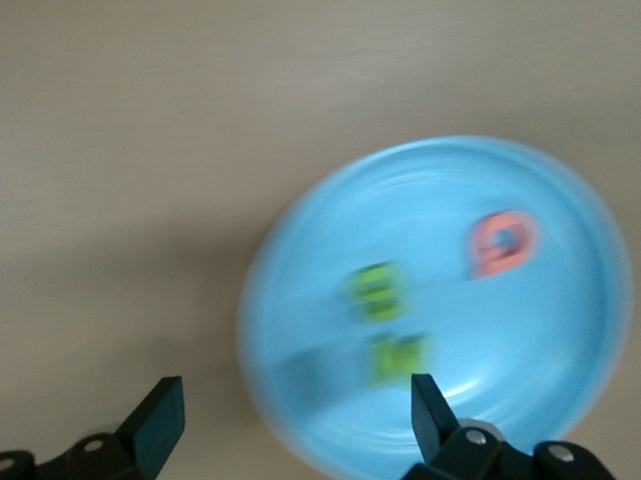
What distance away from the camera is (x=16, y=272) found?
20.2 centimetres

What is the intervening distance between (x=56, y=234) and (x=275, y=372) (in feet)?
0.45

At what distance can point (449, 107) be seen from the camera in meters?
0.20

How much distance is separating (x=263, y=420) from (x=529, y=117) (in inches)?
9.03

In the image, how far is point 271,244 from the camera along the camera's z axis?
21.0cm

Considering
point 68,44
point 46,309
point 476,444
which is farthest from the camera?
point 46,309

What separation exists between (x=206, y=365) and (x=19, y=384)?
10.3cm

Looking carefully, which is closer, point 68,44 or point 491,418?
point 68,44

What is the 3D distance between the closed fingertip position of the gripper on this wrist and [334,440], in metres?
0.08

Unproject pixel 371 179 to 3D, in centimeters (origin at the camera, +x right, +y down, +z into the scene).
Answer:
(2.5, -3.2, 19.8)

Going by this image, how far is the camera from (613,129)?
0.697 ft

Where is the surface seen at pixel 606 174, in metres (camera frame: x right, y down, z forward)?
(0.161, -0.038, 0.217)

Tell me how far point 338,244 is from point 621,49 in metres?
0.18

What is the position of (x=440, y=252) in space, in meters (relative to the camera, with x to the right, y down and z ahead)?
(0.066, 0.006, 0.217)

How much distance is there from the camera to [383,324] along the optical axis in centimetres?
22.3

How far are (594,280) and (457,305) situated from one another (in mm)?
74

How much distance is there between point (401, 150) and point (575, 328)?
14.8cm

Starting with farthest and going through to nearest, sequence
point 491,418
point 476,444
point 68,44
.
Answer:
point 491,418, point 68,44, point 476,444

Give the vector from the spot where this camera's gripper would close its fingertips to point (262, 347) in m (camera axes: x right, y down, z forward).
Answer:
(-0.021, -0.004, 0.041)

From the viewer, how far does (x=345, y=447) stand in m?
0.23

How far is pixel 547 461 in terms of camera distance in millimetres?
92

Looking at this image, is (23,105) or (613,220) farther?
(613,220)

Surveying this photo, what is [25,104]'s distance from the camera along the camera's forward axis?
0.19 meters

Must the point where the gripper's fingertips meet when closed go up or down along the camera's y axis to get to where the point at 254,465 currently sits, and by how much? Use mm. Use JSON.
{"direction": "down", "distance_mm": 78}

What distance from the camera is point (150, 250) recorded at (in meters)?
0.21

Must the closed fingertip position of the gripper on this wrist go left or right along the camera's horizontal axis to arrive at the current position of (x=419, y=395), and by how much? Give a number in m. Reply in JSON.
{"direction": "right", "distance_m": 0.044}
